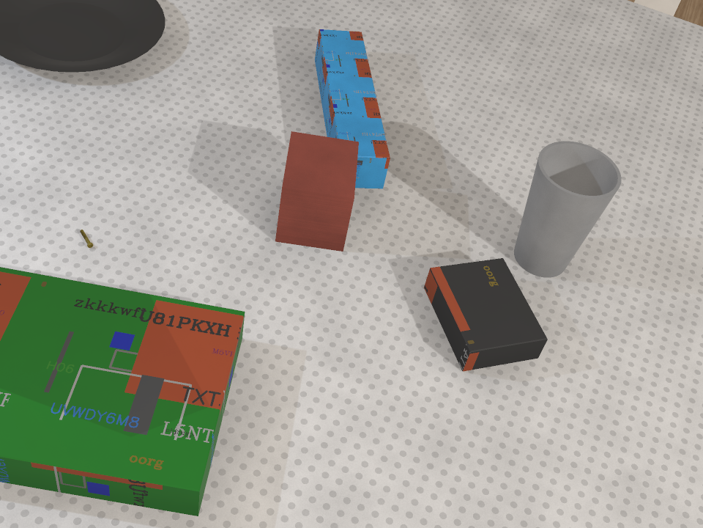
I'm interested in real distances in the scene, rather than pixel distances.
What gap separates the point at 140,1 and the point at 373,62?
26.1cm

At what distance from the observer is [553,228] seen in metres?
0.748

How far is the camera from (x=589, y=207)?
72.3cm

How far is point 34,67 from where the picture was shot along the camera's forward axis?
858 millimetres

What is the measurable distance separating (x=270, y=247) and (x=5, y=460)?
0.290m

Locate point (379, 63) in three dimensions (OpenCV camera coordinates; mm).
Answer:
(31, -222, 986)

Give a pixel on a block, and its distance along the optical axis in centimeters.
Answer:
(317, 191), 73.4 centimeters

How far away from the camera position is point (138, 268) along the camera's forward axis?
2.409 ft

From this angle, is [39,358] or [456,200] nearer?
[39,358]

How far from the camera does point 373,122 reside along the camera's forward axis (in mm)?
849

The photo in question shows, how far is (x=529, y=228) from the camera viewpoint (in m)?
0.770

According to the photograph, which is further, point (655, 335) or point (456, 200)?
point (456, 200)

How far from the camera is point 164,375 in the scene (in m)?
0.626

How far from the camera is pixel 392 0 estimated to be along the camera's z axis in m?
1.080

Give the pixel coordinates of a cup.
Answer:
(562,209)

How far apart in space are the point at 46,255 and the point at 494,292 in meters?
0.370

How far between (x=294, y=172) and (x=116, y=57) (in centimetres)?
28.0

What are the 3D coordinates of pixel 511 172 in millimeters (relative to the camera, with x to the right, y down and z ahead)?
(160, -91, 892)

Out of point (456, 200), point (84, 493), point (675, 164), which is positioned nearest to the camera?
point (84, 493)
